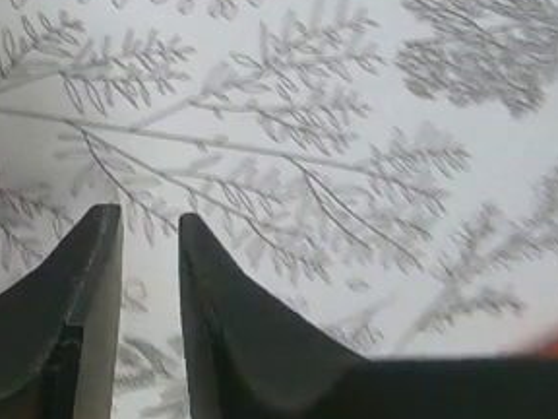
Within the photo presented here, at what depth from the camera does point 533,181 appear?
23.0 cm

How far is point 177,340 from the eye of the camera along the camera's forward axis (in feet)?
0.682

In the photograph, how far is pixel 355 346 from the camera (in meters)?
0.228

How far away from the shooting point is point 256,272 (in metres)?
0.209

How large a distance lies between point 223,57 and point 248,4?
1.4 cm

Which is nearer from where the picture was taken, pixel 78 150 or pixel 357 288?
pixel 78 150

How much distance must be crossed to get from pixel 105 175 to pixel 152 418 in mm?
72

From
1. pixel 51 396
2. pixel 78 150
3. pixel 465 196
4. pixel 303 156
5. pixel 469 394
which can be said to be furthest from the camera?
pixel 465 196

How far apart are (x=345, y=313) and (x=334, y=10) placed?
85mm

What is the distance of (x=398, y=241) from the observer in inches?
8.72

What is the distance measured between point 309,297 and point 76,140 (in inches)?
3.12

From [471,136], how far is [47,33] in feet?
0.388

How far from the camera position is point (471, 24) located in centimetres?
20.7

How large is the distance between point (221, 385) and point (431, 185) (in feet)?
0.521

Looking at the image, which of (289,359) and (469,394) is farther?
(289,359)

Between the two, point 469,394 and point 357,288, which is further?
point 357,288

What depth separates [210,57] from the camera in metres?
0.185

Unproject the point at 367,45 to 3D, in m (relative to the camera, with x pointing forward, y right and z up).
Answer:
(0.198, 0.022, 0.042)

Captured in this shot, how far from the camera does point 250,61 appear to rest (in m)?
0.189

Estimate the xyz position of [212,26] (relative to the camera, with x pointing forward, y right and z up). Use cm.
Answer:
(18.2, -1.6, 4.5)

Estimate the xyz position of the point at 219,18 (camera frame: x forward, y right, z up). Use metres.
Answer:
(0.182, -0.014, 0.046)

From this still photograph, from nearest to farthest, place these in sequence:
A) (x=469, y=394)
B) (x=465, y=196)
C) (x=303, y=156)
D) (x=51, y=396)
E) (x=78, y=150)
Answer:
(x=469, y=394) → (x=51, y=396) → (x=78, y=150) → (x=303, y=156) → (x=465, y=196)

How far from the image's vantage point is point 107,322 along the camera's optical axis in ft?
0.383
